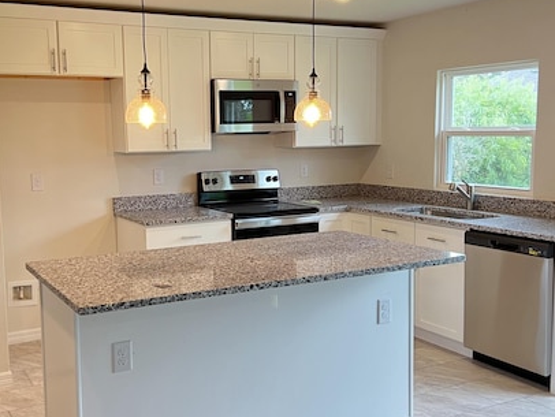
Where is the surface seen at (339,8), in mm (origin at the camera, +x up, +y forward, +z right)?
(1463, 4647, 450)

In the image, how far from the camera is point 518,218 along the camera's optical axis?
167 inches

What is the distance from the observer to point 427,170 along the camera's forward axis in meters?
5.07

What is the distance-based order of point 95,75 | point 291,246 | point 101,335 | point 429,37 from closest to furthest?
point 101,335 < point 291,246 < point 95,75 < point 429,37

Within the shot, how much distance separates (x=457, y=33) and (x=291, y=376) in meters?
3.02

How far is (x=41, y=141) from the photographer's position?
14.0 feet

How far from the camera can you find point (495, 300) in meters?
3.88

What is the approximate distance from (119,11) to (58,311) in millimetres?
2488

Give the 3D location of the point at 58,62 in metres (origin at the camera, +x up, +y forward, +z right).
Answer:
(0.96, 3.99, -1.44)

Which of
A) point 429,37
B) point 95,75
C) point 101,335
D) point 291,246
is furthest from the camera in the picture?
point 429,37

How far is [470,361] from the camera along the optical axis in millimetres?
4149

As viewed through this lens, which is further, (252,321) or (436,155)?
(436,155)

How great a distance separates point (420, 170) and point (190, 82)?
1.96 metres

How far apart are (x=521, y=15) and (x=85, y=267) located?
129 inches

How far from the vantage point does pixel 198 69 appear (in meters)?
4.56

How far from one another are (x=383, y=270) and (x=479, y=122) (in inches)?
97.0

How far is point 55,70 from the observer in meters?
3.99

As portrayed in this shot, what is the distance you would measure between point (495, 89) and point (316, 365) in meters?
2.65

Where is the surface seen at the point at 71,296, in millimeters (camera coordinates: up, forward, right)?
(-308, 2148, -722)

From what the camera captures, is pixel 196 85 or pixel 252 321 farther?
pixel 196 85

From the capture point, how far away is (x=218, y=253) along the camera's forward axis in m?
2.98

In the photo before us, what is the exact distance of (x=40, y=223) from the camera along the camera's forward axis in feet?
14.3

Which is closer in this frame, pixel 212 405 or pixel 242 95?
pixel 212 405
